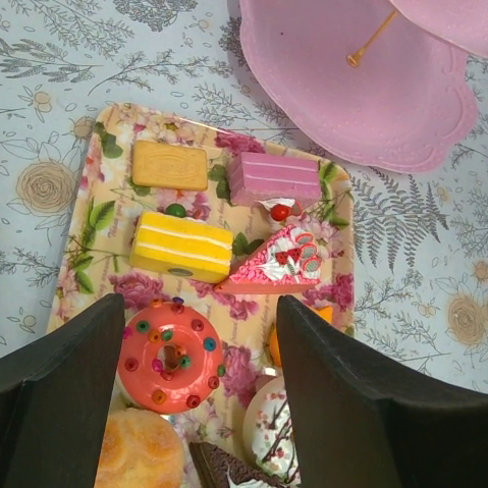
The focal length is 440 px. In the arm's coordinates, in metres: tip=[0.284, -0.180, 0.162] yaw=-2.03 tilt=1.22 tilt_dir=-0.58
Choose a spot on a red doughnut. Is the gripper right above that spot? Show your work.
Red doughnut: pixel (171, 367)
Spot straight below the gripper: (139, 343)
Error right in the picture ≈ 0.021 m
Error up in the picture ≈ -0.012 m
Picture right, in the arm's axes = (cos(yaw), sin(yaw)) = (cos(-2.03), sin(-2.03)) = (-0.443, -0.896)
Picture up, in the arm's axes = (-sin(yaw), cos(yaw)) = (0.896, -0.443)
Move = error right × picture right + error up × picture up = 0.021 × (-0.443, -0.896) + (-0.012) × (0.896, -0.443) = (-0.020, -0.014) m
Target = tip + move = (0.284, -0.180) + (-0.020, -0.014) = (0.264, -0.194) m
Distance to move = √((-0.020)² + (-0.014)²) = 0.024 m
Lined up (within 0.02 m)? 0.024 ≥ 0.02, so no
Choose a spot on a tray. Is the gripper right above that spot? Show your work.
Tray: pixel (96, 274)
Spot straight below the gripper: (139, 343)
Error right in the picture ≈ -0.026 m
Error up in the picture ≈ 0.048 m
Picture right, in the arm's axes = (cos(yaw), sin(yaw)) = (cos(-2.03), sin(-2.03)) = (-0.443, -0.896)
Picture up, in the arm's axes = (-sin(yaw), cos(yaw)) = (0.896, -0.443)
Move = error right × picture right + error up × picture up = -0.026 × (-0.443, -0.896) + 0.048 × (0.896, -0.443) = (0.055, 0.002) m
Target = tip + move = (0.284, -0.180) + (0.055, 0.002) = (0.339, -0.178) m
Distance to move = √(0.055² + 0.002²) = 0.055 m
Lined up (within 0.02 m)? 0.055 ≥ 0.02, so no
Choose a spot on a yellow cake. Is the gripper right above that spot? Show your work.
Yellow cake: pixel (182, 247)
Spot straight below the gripper: (139, 343)
Error right in the picture ≈ 0.026 m
Error up in the picture ≈ 0.063 m
Picture right, in the arm's axes = (cos(yaw), sin(yaw)) = (cos(-2.03), sin(-2.03)) = (-0.443, -0.896)
Picture up, in the arm's axes = (-sin(yaw), cos(yaw)) = (0.896, -0.443)
Move = error right × picture right + error up × picture up = 0.026 × (-0.443, -0.896) + 0.063 × (0.896, -0.443) = (0.045, -0.051) m
Target = tip + move = (0.284, -0.180) + (0.045, -0.051) = (0.329, -0.231) m
Distance to move = √(0.045² + (-0.051)²) = 0.068 m
Lined up (within 0.02 m)? 0.068 ≥ 0.02, so no
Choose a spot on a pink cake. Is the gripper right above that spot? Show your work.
Pink cake: pixel (267, 175)
Spot straight below the gripper: (139, 343)
Error right in the picture ≈ 0.089 m
Error up in the picture ≈ 0.127 m
Picture right, in the arm's axes = (cos(yaw), sin(yaw)) = (cos(-2.03), sin(-2.03)) = (-0.443, -0.896)
Picture up, in the arm's axes = (-sin(yaw), cos(yaw)) = (0.896, -0.443)
Move = error right × picture right + error up × picture up = 0.089 × (-0.443, -0.896) + 0.127 × (0.896, -0.443) = (0.074, -0.136) m
Target = tip + move = (0.284, -0.180) + (0.074, -0.136) = (0.358, -0.316) m
Distance to move = √(0.074² + (-0.136)²) = 0.155 m
Lined up (within 0.02 m)? 0.155 ≥ 0.02, so no
